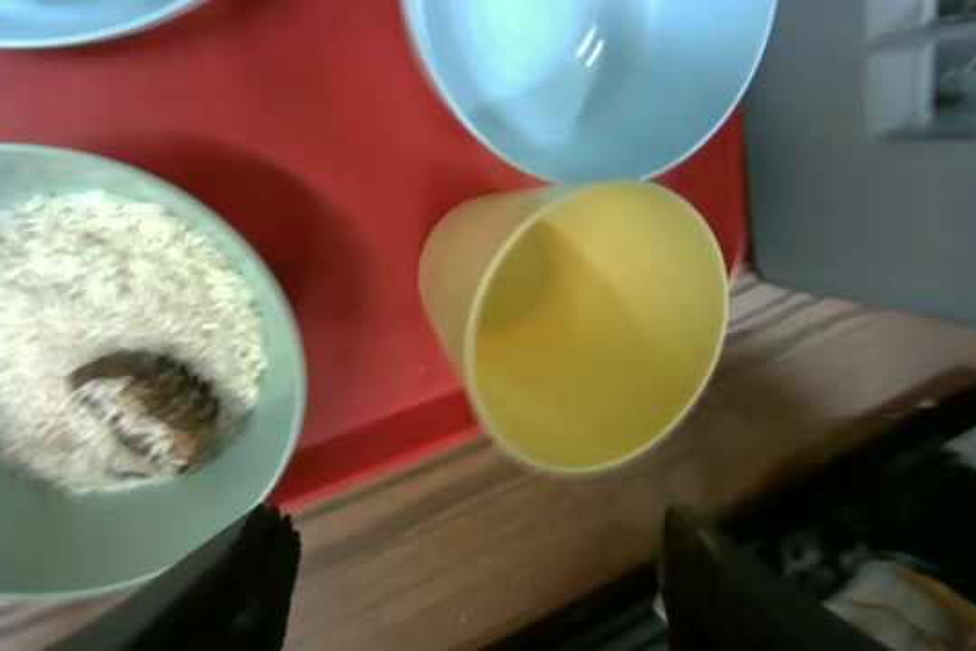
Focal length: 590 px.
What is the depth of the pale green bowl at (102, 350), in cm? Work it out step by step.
Actual span: about 12.3 cm
Opposite edges: (102, 160), (102, 590)
Span in the image = 590 - 160 = 430 px
Distance from the camera = focal length * actual span / span in the image = 590 * 12.3 / 430 = 16.9 cm
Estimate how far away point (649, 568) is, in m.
0.30
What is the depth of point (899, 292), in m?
0.21
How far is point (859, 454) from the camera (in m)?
0.33
